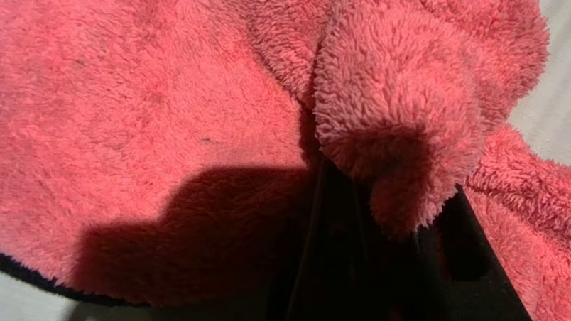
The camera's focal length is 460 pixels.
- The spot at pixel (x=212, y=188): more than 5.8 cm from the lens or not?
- yes
